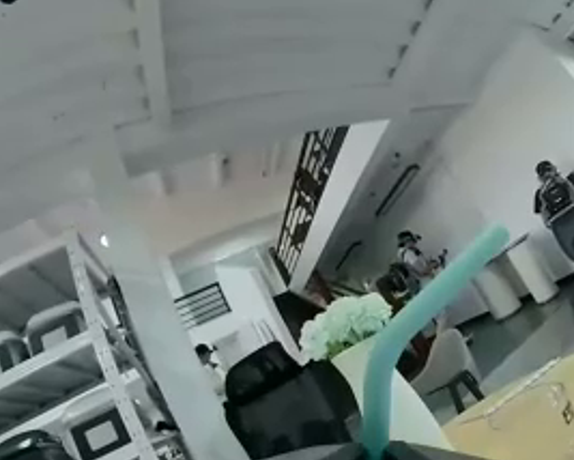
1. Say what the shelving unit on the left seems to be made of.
The shelving unit seems to be made of metal painted a pale colour.
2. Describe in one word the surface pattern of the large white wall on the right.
Plain
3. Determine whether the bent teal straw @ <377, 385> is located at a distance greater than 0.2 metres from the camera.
no
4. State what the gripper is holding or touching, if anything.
The gripper appears to be holding a bent teal tube that looks like a straw.
